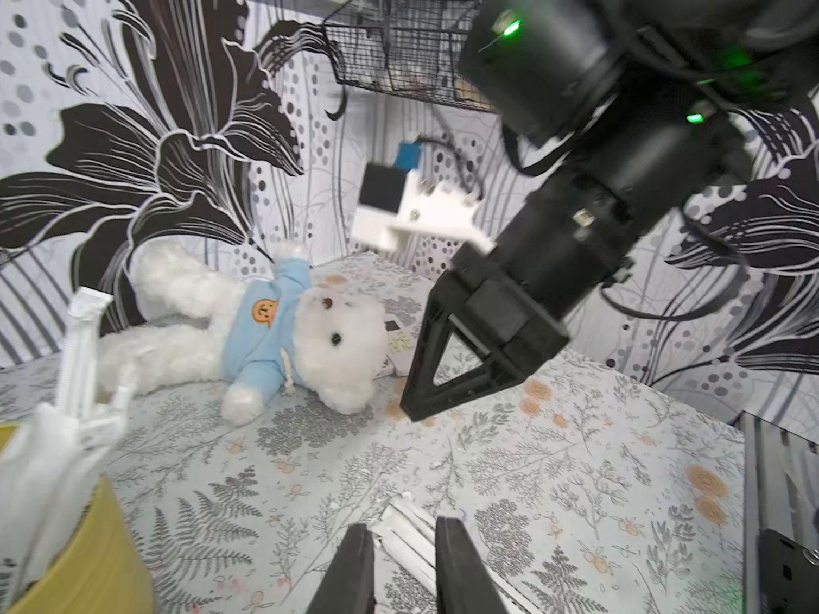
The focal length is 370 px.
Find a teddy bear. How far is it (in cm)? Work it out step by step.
Location: (290, 333)
Opposite edges: (119, 332), (385, 332)
Size in the image = 385 − 119 = 266 px
Physical size ≈ 28.5 cm
Distance = focal length × physical size / size in the image = 370 × 28.5 / 266 = 39.6 cm
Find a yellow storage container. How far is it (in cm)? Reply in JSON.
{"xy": [87, 607], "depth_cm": 16.1}
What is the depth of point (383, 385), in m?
0.48
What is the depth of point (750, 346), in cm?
50.5
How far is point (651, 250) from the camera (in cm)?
54.6
